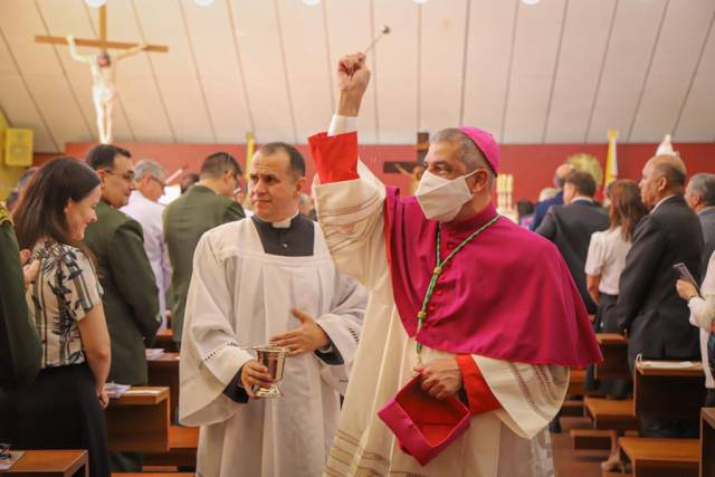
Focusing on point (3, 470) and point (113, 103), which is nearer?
point (3, 470)

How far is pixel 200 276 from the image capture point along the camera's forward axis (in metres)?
2.97

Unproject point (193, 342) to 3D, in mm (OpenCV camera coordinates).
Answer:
(-511, 325, 2900)

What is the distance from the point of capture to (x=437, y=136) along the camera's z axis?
2.56 metres

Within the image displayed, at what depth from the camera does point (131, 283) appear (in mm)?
3770

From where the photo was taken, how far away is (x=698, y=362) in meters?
4.62

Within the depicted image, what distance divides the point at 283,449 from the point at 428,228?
0.88 m

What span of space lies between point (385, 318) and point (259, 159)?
0.79 metres

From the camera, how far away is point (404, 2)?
13609mm

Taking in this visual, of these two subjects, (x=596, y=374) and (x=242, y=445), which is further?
(x=596, y=374)

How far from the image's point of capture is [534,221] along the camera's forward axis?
7.82m

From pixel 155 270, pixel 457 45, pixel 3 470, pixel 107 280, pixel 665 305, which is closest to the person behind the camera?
pixel 3 470

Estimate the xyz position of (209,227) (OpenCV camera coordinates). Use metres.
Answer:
(-0.80, -0.06, 5.02)

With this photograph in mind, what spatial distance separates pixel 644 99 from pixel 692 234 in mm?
10625

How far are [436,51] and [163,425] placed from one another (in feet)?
36.7

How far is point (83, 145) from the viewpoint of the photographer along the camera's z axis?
16.0 m

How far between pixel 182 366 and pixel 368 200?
0.89m

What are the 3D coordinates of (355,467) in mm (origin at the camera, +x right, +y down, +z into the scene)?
(-5, 618, 2504)

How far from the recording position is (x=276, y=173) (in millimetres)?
3057

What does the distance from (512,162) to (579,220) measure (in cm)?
895

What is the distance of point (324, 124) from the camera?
15.7 metres

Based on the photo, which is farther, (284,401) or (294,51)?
(294,51)

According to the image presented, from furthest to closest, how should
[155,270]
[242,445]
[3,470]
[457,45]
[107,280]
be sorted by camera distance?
1. [457,45]
2. [155,270]
3. [107,280]
4. [242,445]
5. [3,470]
